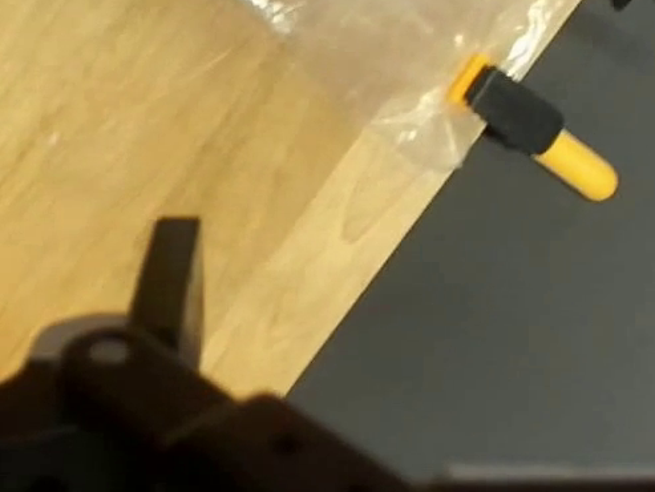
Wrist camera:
When you look at this picture and think about how far things are from the camera, which would you say is nearer, the spot at pixel [400, 363] or the spot at pixel [638, 334]? Format: JSON

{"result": "spot at pixel [638, 334]"}

Measure how far the yellow handle at [579, 166] and the spot at pixel [486, 205] are from each other. Report lengths in cm. Format: JSON

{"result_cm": 53.2}

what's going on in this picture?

a dark gripper is reaching over a wooden tabletop with a clear plastic bag and a yellow and black clamp-like tool at its edge.

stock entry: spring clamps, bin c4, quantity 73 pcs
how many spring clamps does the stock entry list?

73 pcs

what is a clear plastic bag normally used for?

it's used for holding or packaging things.

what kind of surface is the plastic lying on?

it's lying on a light wooden surface.

Tell me the distance from the viewpoint to the spot at pixel [253, 287]. Report lengths in cm. Format: JSON

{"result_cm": 54.0}

Out of the yellow handle at [579, 166] and the spot at pixel [92, 464], which one is the farther away? Format: JSON

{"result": "yellow handle at [579, 166]"}

